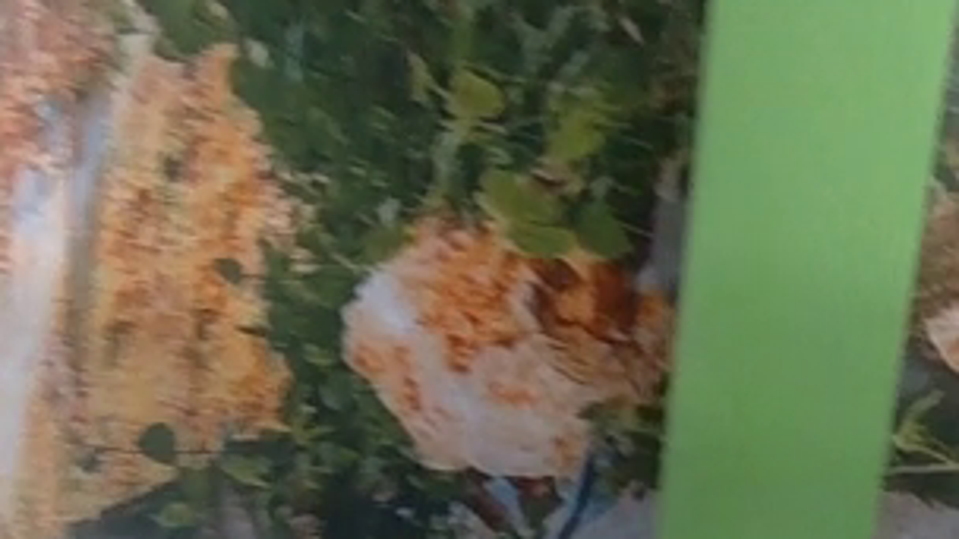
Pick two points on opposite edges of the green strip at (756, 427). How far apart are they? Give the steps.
True size ≈ 2.2 cm
Endpoints: (668, 414), (889, 448)
Size in pixels = √((889 - 668)² + (448 - 414)²) = 224 px
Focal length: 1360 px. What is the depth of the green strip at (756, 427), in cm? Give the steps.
Depth = focal length × true size / size in pixels = 1360 × 2.2 / 224 = 13.4 cm
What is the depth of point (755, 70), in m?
0.117
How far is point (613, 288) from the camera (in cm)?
14.8
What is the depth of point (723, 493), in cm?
13.6
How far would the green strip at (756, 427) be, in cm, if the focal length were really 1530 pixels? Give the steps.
Depth = focal length × true size / size in pixels = 1530 × 2.2 / 224 = 15.0 cm
